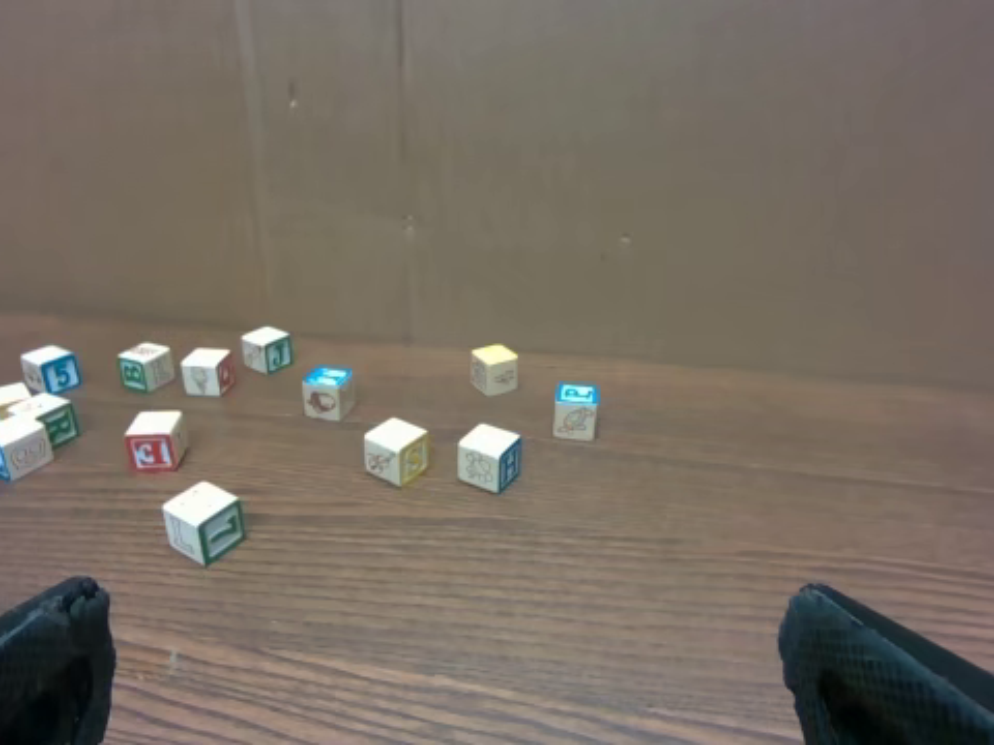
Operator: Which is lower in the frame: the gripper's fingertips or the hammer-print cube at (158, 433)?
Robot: The gripper's fingertips
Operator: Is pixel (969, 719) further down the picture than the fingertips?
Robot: Yes
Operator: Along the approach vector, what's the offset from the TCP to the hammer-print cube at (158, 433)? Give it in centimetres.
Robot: Approximately 31.2 centimetres
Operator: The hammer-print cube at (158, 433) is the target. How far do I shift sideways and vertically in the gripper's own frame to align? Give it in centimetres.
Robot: 20.3 centimetres left, 15.1 centimetres down
